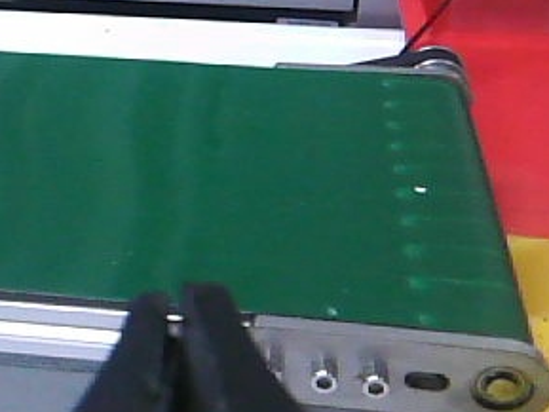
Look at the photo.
(1) Say which is more distant from the camera: the spot at [189, 270] or the spot at [249, 99]. Answer in a sentence.
Solution: It would be the spot at [249, 99].
(2) Say which is more distant from the camera: the spot at [232, 316] or the spot at [107, 93]. Answer in a sentence.
Solution: It would be the spot at [107, 93].
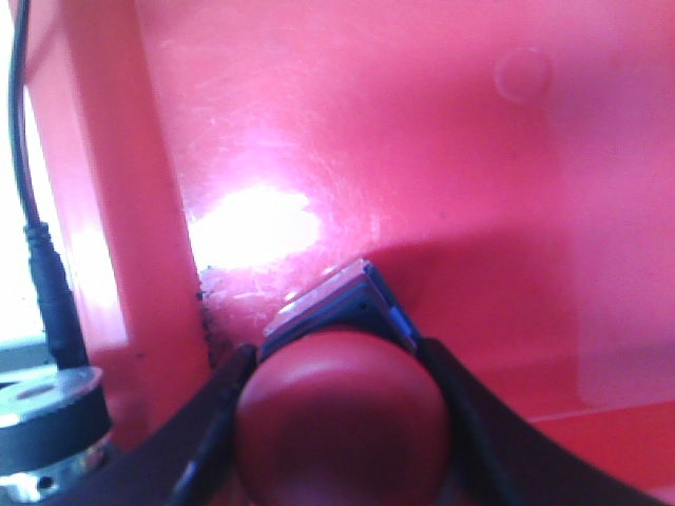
(3) Say which is more distant from the camera: the spot at [487, 399] or the spot at [600, 46]. Answer in a sentence.
Solution: It would be the spot at [600, 46].
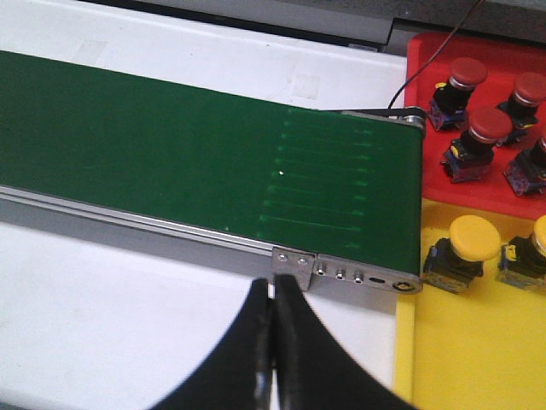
(4) Say which is more distant from the camera: the red tray near [478, 183] or the yellow tray near [461, 342]. Answer in a sentence.
Solution: It would be the red tray.
